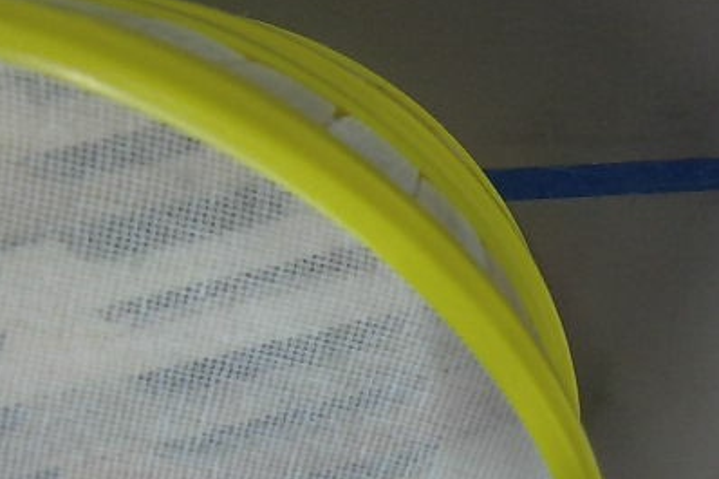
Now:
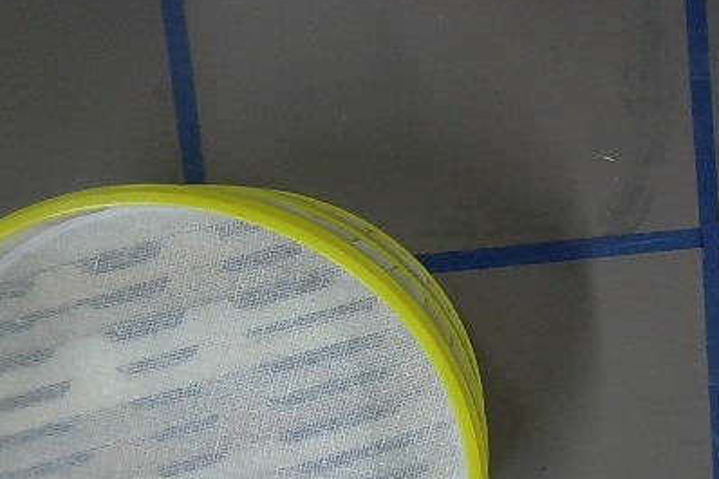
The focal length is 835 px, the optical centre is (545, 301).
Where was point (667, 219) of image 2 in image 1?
out of view
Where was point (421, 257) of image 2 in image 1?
[484, 172]
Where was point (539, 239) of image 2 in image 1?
[672, 153]
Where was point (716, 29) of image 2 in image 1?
out of view
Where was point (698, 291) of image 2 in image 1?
out of view
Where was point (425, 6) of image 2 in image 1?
out of view
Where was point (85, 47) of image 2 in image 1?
out of view
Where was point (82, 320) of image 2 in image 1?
out of view
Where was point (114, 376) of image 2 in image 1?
out of view
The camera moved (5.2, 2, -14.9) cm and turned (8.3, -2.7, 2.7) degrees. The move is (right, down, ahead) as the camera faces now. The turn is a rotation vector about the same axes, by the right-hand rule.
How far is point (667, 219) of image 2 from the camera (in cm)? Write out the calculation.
In image 1: out of view, so can't triangulate
Depth by eye ≈ 40.9 cm
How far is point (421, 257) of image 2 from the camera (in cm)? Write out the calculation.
In image 1: (484, 172)
Lens distortion: small
With the camera's turn undone = (484, 172) rotated by (-8.3, 2.7, -2.7) degrees = (521, 296)
Disparity in x = 521 - 421 = 100 px
Pixels from centre = 521 - 545 = -24 px
Depth = (focal length · move right - pixels from centre · move ahead) / disparity = (835 · 5.2 - (-24) · (-14.9)) / 100 = (4342 - 357.6) / 100 = 3984.4 / 100 = 39.8 cm
